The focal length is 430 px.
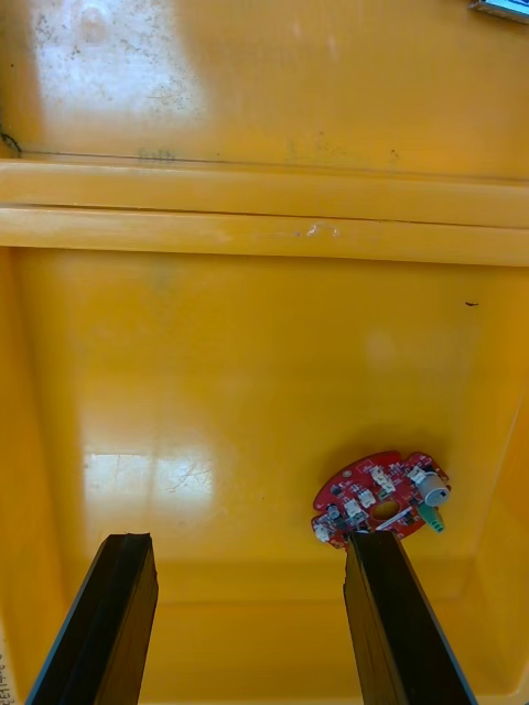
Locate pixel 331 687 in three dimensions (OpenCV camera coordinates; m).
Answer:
(0.051, 0.229, 0.283)

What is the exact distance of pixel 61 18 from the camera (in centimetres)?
19.3

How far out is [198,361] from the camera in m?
0.254

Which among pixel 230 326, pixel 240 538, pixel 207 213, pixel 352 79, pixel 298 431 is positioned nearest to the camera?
pixel 207 213

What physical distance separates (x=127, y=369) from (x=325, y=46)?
0.196 m

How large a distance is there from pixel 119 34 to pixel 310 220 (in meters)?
0.129

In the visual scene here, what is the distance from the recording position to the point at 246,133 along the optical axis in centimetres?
21.3

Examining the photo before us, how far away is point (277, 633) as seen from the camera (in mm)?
309

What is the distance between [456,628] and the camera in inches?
12.55

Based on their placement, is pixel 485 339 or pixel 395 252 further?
pixel 485 339

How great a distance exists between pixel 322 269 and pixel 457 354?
100 millimetres

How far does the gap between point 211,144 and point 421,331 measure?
0.155 m

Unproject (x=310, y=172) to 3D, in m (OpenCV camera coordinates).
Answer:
(0.028, -0.086, 0.219)

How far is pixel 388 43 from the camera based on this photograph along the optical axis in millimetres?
201

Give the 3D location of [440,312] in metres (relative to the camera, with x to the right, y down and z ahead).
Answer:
(0.108, -0.017, 0.250)

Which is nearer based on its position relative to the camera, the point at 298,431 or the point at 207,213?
the point at 207,213

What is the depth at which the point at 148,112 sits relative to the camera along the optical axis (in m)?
0.207

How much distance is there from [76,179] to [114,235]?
0.077ft

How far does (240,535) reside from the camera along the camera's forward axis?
30.1 centimetres

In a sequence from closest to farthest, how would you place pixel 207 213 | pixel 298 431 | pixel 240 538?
pixel 207 213, pixel 298 431, pixel 240 538

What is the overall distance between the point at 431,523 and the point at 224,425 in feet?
0.510

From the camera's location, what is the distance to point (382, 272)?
240mm

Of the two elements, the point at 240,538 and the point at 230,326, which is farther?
the point at 240,538
